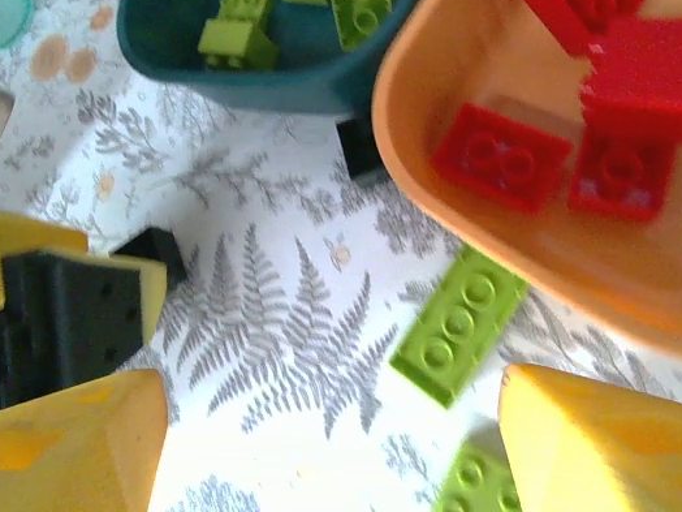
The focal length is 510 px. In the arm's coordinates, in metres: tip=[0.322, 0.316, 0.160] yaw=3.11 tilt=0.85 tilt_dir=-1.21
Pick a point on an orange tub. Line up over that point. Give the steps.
Orange tub: pixel (659, 280)
Going straight down, the gripper lands at: (458, 381)
Gap right in the picture ≈ 0.079 m
Gap up in the picture ≈ 0.036 m
Picture right, in the arm's axes = (cos(yaw), sin(yaw)) = (cos(3.11), sin(3.11)) = (-1.000, 0.032)
Picture up, in the arm's axes = (-sin(yaw), cos(yaw)) = (-0.032, -1.000)
Move = gap right × picture right + gap up × picture up = 0.079 × (-1.000, 0.032) + 0.036 × (-0.032, -1.000) = (-0.080, -0.033) m
Target = tip + move = (0.322, 0.316) + (-0.080, -0.033) = (0.242, 0.283) m
Distance to move = √((-0.080)² + (-0.033)²) = 0.087 m
Lined up before the move (within 0.02 m)? 0.087 ≥ 0.02, so no
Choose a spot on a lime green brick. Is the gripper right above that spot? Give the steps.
Lime green brick: pixel (462, 319)
Going straight down, the gripper lands at: (458, 381)
Gap right in the picture ≈ 0.003 m
Gap up in the picture ≈ 0.024 m
Picture right, in the arm's axes = (cos(yaw), sin(yaw)) = (cos(3.11), sin(3.11)) = (-1.000, 0.032)
Picture up, in the arm's axes = (-sin(yaw), cos(yaw)) = (-0.032, -1.000)
Move = gap right × picture right + gap up × picture up = 0.003 × (-1.000, 0.032) + 0.024 × (-0.032, -1.000) = (-0.004, -0.024) m
Target = tip + move = (0.322, 0.316) + (-0.004, -0.024) = (0.318, 0.292) m
Distance to move = √((-0.004)² + (-0.024)²) = 0.024 m
Lined up (within 0.02 m)? 0.024 ≥ 0.02, so no
